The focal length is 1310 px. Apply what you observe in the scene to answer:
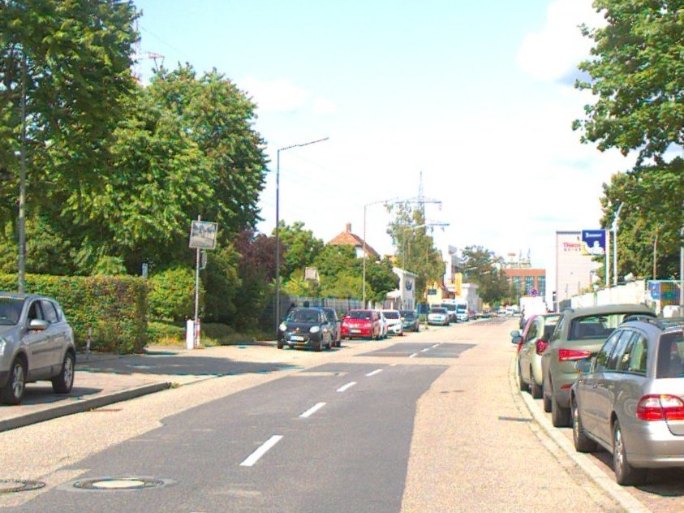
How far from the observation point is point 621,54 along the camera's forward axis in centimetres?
2796

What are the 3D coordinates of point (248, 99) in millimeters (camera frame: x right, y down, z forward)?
(-4043, -6503, 57201)

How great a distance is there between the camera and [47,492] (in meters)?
11.2

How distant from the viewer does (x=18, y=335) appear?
19311mm

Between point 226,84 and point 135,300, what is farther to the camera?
point 226,84

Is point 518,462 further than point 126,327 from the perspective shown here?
No

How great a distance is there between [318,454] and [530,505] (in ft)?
11.9

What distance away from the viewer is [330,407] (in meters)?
20.7

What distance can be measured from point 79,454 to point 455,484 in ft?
14.2

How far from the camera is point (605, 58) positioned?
2783 centimetres

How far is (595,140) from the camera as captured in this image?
1126 inches

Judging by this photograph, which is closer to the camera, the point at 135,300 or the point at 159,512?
the point at 159,512

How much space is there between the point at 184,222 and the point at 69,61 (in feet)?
67.9

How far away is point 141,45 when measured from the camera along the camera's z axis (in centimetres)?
3007

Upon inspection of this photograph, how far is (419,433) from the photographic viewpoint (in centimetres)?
1671

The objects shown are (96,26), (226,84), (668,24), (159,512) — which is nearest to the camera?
(159,512)

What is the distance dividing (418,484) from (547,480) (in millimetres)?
1374

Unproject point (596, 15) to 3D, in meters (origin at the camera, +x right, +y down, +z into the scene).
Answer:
(5.35, -4.84, 27.68)

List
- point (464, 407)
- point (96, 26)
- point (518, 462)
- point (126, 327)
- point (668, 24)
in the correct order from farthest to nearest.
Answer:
point (126, 327) → point (96, 26) → point (668, 24) → point (464, 407) → point (518, 462)

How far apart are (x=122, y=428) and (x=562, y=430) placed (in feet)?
19.5

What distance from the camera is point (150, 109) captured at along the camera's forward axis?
160 feet

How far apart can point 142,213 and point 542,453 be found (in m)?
34.8

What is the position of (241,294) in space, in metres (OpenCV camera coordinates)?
(-4.42, 1.60, 57.65)
